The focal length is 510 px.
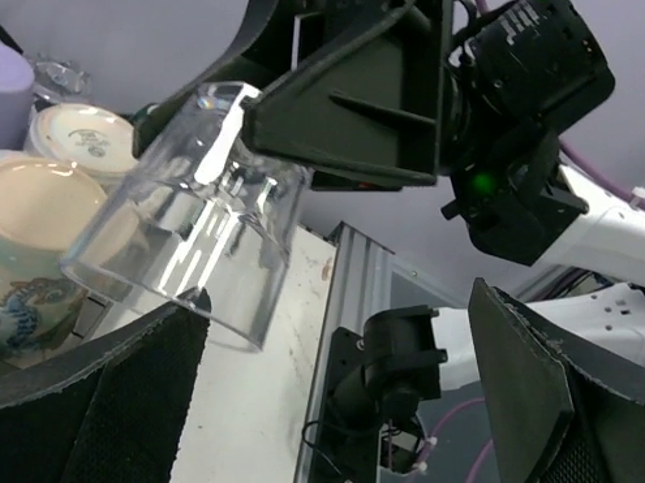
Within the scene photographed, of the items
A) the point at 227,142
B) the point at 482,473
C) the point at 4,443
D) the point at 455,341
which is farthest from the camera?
the point at 482,473

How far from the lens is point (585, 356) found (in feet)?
0.292

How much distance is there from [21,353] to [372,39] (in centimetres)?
33.2

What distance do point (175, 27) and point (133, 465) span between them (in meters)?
0.614

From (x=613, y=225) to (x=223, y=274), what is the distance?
0.287 meters

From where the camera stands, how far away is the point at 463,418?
644 mm

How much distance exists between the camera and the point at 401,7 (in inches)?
7.01

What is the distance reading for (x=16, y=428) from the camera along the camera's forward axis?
0.074 meters

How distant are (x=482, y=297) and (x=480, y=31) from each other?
17.6 cm

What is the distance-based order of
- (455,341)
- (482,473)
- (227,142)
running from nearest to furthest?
(227,142)
(455,341)
(482,473)

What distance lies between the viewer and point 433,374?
1.427 feet

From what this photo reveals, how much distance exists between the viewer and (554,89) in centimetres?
24.6

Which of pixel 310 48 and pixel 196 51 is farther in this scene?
pixel 196 51

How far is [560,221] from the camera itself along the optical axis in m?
0.311

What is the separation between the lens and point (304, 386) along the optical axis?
54.9 centimetres

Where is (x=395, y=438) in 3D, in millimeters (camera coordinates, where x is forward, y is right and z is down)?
(536, 78, 209)

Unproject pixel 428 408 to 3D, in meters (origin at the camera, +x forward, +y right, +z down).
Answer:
(0.621, 0.131, 0.207)

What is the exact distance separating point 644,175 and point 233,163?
0.676m

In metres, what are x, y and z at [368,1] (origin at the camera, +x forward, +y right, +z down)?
(0.185, 0.017, -0.088)

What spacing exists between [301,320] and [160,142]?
0.471 metres

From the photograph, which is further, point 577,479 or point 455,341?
point 455,341

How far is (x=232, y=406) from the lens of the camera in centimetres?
49.0

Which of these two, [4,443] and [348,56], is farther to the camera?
[348,56]
